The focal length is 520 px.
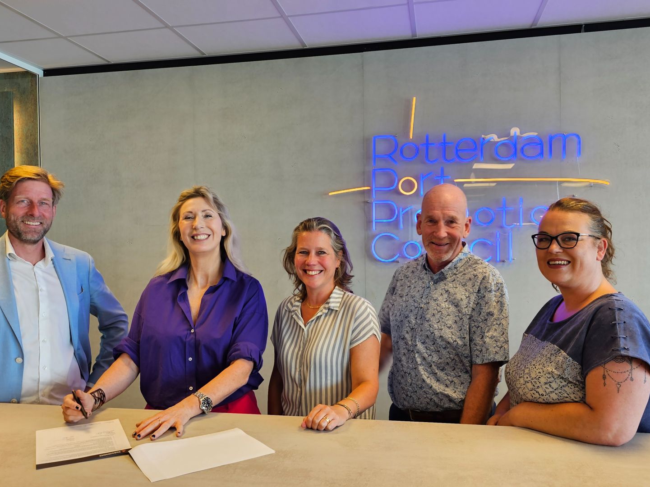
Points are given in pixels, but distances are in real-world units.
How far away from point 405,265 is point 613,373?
1.21 meters

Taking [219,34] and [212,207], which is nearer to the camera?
[212,207]

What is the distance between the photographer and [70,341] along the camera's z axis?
7.75 feet

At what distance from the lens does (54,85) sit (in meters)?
4.95

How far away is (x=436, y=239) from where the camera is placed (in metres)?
2.31

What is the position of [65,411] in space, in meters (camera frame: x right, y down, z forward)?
(-0.89, 0.58, 1.77)

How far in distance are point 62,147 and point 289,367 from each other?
12.9 feet

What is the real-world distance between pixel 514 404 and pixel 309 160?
10.1ft

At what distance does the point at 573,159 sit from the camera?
13.7 feet

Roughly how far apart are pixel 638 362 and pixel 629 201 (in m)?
3.07

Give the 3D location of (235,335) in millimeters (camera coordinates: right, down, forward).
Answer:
(-372, 380, 2140)

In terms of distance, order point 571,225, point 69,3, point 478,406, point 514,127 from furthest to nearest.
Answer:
1. point 514,127
2. point 69,3
3. point 478,406
4. point 571,225

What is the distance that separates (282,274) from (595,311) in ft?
10.6

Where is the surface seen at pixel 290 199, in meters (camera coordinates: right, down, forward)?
(-0.30, -0.39, 4.57)

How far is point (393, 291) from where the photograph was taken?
8.40 ft

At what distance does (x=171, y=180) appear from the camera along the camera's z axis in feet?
15.7

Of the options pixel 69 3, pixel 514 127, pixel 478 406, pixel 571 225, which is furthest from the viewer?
pixel 514 127

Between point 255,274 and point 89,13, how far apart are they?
2.42 meters

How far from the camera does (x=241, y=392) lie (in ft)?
6.99

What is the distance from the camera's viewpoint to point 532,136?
4206 mm

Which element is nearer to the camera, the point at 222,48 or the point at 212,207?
the point at 212,207

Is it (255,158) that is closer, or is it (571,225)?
(571,225)

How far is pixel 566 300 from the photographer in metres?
1.80
